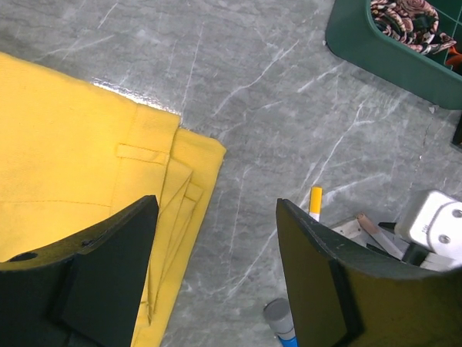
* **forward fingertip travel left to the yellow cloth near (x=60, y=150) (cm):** 8.6
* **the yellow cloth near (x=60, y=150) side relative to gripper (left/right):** left
